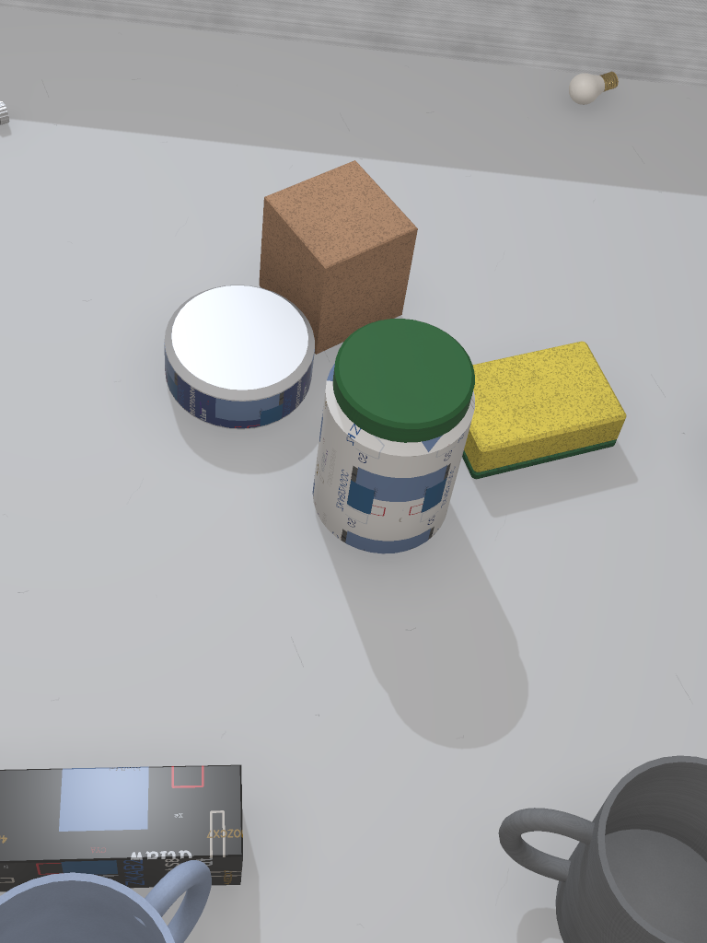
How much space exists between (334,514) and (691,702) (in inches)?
8.24

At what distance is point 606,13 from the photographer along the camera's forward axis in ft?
4.289

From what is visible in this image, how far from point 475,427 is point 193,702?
0.713 ft

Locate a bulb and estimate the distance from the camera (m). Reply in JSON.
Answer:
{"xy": [591, 87], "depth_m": 0.981}

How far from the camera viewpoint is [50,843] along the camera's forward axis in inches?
24.51

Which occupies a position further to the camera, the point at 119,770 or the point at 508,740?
the point at 508,740

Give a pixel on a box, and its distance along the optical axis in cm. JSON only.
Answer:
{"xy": [337, 251], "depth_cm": 79.1}

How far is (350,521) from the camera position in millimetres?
746

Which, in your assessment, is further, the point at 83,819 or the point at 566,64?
the point at 566,64

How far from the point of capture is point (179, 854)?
0.625 m

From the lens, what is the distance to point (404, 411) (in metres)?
0.680

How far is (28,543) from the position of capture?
0.752 m

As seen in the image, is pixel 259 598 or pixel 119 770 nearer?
pixel 119 770

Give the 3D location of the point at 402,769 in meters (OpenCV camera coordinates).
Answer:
(0.024, 0.146, 0.699)

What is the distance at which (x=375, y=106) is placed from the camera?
0.976 metres

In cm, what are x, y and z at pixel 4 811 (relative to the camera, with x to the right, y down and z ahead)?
(-15.4, 15.0, 62.9)

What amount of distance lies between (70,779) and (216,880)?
0.269ft

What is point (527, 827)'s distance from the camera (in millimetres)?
620

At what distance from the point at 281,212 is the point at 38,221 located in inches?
6.91
